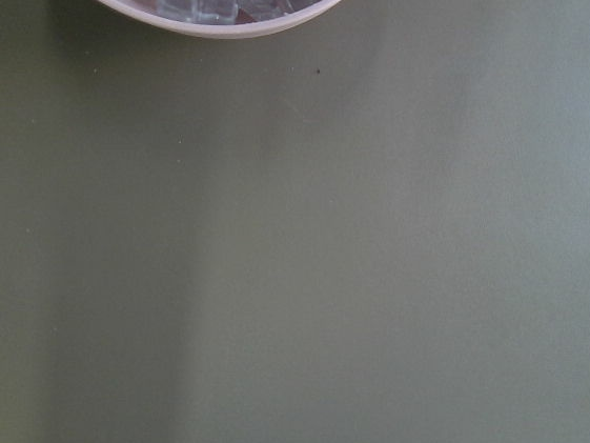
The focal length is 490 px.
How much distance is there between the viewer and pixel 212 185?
0.309 meters

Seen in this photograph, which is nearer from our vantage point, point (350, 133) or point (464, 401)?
point (350, 133)

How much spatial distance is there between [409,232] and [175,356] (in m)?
0.173

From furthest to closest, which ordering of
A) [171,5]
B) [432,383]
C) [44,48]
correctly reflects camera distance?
[432,383]
[44,48]
[171,5]

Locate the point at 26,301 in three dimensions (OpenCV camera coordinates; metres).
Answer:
(-0.171, 0.051, 0.314)

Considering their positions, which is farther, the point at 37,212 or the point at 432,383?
the point at 432,383

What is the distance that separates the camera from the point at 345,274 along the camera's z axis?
318mm

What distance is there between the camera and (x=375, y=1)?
0.298 m

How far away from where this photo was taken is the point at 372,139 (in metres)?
0.308

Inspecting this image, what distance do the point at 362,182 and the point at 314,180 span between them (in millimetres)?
31

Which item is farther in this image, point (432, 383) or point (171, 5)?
point (432, 383)

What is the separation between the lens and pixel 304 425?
328 mm

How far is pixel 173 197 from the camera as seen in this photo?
1.014ft

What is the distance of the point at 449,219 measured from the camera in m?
0.315

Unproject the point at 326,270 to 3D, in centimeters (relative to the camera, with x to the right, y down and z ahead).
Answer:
(2.1, 3.2, 31.7)

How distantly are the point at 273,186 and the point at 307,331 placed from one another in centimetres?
9.8

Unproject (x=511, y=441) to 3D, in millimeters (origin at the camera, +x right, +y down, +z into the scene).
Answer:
(148, 151, 334)

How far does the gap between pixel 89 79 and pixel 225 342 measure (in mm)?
186

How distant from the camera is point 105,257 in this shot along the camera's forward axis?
31.2cm

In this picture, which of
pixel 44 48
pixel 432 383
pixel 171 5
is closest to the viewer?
pixel 171 5

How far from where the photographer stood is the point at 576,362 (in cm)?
32.9

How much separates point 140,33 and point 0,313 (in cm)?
19.8

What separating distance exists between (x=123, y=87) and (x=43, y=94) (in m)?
0.049
